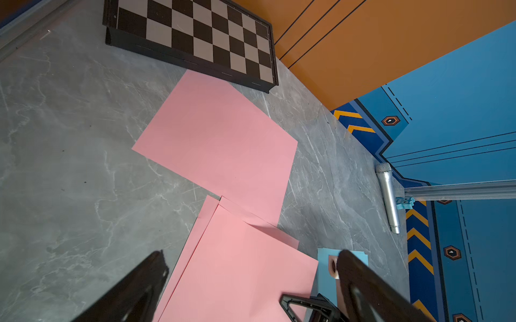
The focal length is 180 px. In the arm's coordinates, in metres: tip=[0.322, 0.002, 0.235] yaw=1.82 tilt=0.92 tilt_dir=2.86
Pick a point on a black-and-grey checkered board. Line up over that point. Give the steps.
Black-and-grey checkered board: at (205, 28)
Going straight down, the gripper lands at: (170, 230)
Gap right in the picture ≈ 0.011 m
Gap up in the picture ≈ 0.331 m
Picture right, in the arm's axes = (cos(yaw), sin(yaw)) = (cos(1.82), sin(1.82)) = (-0.247, 0.969)
Picture up, in the arm's axes = (-sin(yaw), cos(yaw)) = (-0.969, -0.247)
Move = gap right × picture right + gap up × picture up = 0.011 × (-0.247, 0.969) + 0.331 × (-0.969, -0.247) = (-0.323, -0.071) m
New position = tip + move = (0.322, 0.002) + (-0.323, -0.071) = (-0.001, -0.069) m
Length of the move = √((-0.323)² + (-0.071)²) = 0.331 m
Lined up before the move (within 0.02 m)? 0.331 ≥ 0.02, so no
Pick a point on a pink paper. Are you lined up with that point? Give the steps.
Pink paper: at (210, 136)
Going straight down, the gripper lands at: (170, 230)
Gap right in the picture ≈ 0.050 m
Gap up in the picture ≈ 0.152 m
Picture right, in the arm's axes = (cos(yaw), sin(yaw)) = (cos(1.82), sin(1.82)) = (-0.247, 0.969)
Picture up, in the arm's axes = (-sin(yaw), cos(yaw)) = (-0.969, -0.247)
Move = gap right × picture right + gap up × picture up = 0.050 × (-0.247, 0.969) + 0.152 × (-0.969, -0.247) = (-0.160, 0.011) m
New position = tip + move = (0.322, 0.002) + (-0.160, 0.011) = (0.162, 0.013) m
Length of the move = √((-0.160)² + 0.011²) = 0.160 m
Lined up (within 0.02 m)? 0.160 ≥ 0.02, so no
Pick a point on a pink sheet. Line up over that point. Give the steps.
Pink sheet: at (251, 219)
Going straight down, the gripper lands at: (170, 230)
Gap right in the picture ≈ 0.143 m
Gap up in the picture ≈ 0.013 m
Picture right, in the arm's axes = (cos(yaw), sin(yaw)) = (cos(1.82), sin(1.82)) = (-0.247, 0.969)
Picture up, in the arm's axes = (-sin(yaw), cos(yaw)) = (-0.969, -0.247)
Move = gap right × picture right + gap up × picture up = 0.143 × (-0.247, 0.969) + 0.013 × (-0.969, -0.247) = (-0.048, 0.135) m
New position = tip + move = (0.322, 0.002) + (-0.048, 0.135) = (0.274, 0.137) m
Length of the move = √((-0.048)² + 0.135²) = 0.143 m
Lined up before the move (within 0.02 m)? 0.143 ≥ 0.02, so no
